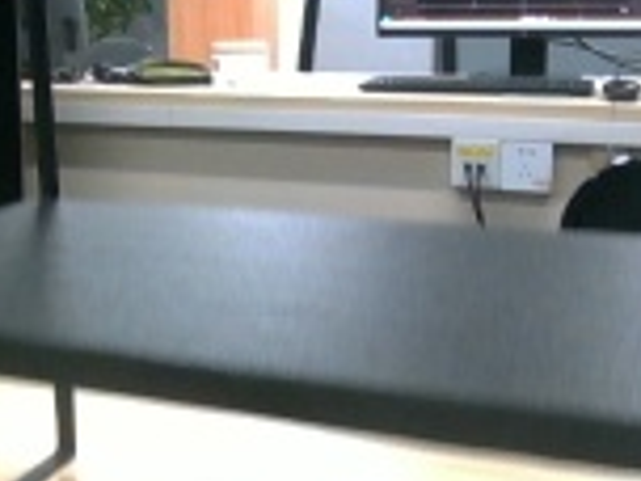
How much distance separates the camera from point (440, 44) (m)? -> 2.178
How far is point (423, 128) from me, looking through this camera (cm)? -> 152.9
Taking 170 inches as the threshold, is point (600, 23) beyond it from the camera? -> No.
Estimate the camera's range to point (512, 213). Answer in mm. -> 1554
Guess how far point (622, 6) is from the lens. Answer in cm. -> 173.9
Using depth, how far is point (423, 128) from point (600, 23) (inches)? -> 19.4
